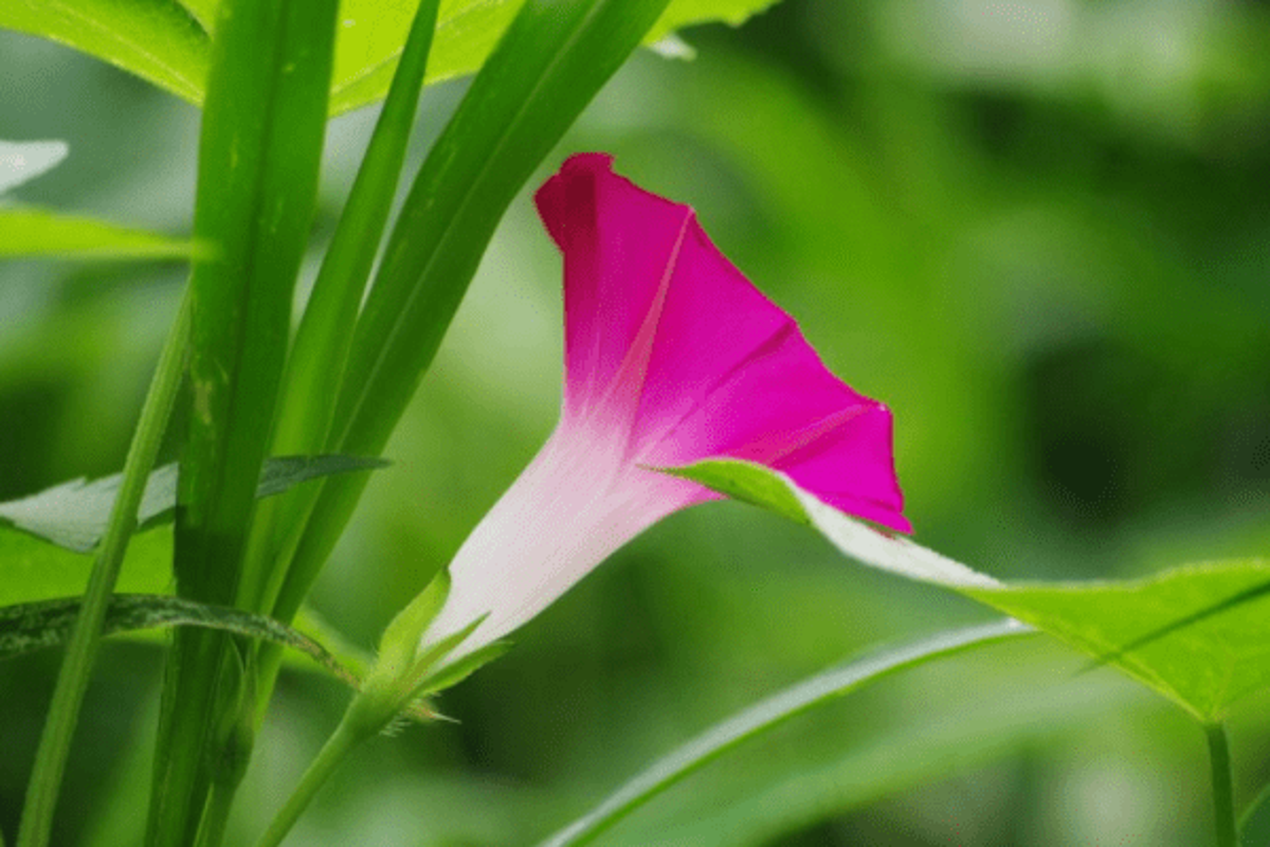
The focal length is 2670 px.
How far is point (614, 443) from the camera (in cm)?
29.2
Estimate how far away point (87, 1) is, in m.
0.27
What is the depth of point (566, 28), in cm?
26.8
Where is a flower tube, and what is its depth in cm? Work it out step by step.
Position in the image: (655, 405)
Edge pixels: (468, 651), (748, 282)
Apparent size = √((748 − 468)² + (651 − 282)²) = 463 px
Physical size ≈ 5.1 cm
Depth = focal length × physical size / apparent size = 2670 × 5.1 / 463 = 29.4 cm
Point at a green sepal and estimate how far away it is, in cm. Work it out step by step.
Position in the image: (413, 623)
Edge pixels: (386, 668), (447, 568)
Apparent size = √((447 − 386)² + (668 − 568)²) = 117 px
Physical size ≈ 1.2 cm
Depth = focal length × physical size / apparent size = 2670 × 1.2 / 117 = 27.4 cm
